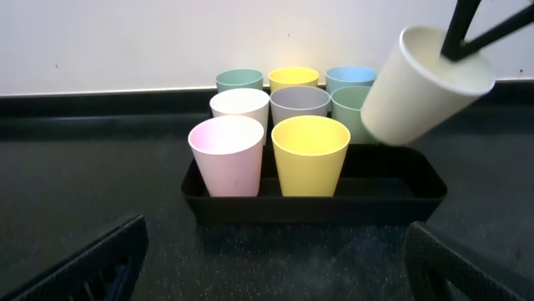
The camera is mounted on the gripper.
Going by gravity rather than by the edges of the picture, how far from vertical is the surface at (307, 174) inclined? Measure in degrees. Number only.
5
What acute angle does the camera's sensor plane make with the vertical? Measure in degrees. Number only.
34
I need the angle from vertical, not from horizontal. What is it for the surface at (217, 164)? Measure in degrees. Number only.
4
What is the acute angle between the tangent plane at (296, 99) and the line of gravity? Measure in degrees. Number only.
23
